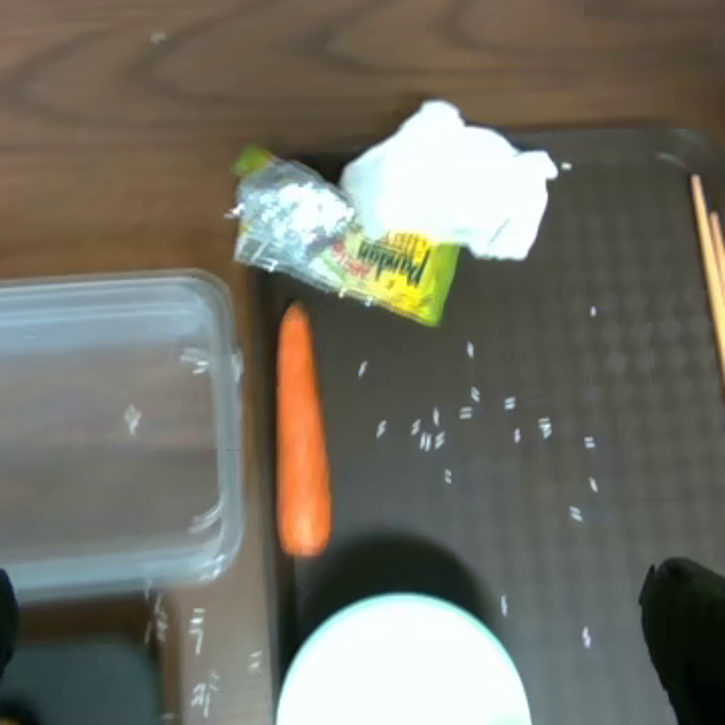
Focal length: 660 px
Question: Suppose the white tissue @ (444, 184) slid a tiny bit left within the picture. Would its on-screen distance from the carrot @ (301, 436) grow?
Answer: no

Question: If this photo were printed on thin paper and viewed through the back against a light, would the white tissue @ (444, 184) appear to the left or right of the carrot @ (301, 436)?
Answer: left

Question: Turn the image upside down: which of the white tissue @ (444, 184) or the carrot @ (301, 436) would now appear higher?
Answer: the carrot

